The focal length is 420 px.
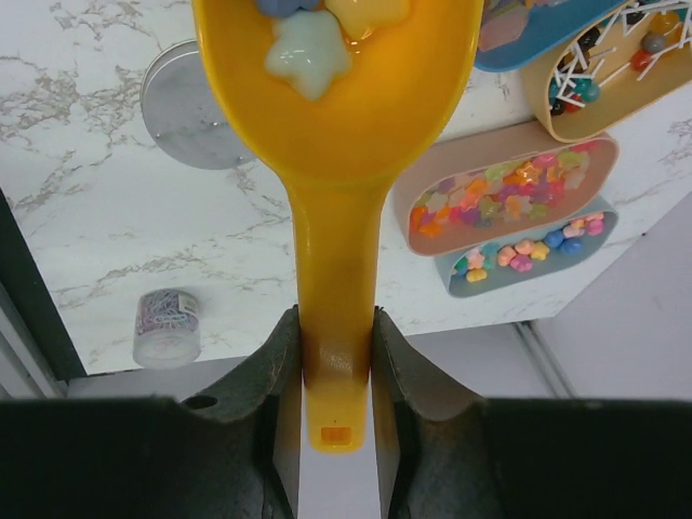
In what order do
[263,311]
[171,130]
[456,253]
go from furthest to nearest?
[263,311], [456,253], [171,130]

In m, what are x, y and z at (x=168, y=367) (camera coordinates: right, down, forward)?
(-0.168, 0.102, 0.402)

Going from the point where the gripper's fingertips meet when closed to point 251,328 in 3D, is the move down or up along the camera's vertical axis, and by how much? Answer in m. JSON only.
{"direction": "down", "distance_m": 0.058}

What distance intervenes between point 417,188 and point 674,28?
0.688ft

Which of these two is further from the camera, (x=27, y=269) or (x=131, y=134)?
(x=27, y=269)

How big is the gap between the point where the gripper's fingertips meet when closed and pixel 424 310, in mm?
444

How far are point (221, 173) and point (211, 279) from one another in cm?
13.0

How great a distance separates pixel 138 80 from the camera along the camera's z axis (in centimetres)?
24.8

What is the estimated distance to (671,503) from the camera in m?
0.029

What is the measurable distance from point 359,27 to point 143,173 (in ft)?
0.811

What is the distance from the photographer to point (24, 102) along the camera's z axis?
0.790ft

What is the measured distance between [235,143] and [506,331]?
638mm

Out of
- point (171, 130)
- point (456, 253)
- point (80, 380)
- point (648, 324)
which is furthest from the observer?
point (648, 324)

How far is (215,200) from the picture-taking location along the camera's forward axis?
1.096 feet

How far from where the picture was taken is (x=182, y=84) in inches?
9.65

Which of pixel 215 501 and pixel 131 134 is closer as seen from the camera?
pixel 215 501

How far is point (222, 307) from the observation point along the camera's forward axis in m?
0.447

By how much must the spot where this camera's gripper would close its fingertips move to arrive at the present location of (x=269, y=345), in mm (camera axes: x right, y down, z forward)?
(-17, 0, -43)

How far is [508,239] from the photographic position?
1.578 ft

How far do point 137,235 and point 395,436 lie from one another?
324 millimetres

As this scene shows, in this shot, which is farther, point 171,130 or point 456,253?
point 456,253

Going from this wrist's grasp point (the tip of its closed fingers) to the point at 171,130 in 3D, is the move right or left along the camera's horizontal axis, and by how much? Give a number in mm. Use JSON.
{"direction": "left", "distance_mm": 107}

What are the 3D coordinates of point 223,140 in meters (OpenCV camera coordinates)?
(-0.081, -0.080, 0.281)

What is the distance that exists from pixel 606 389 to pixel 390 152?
701mm

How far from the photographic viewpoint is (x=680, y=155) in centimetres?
45.3

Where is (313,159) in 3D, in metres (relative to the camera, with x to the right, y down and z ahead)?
(-0.007, -0.024, 0.100)

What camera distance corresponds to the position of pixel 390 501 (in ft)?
0.258
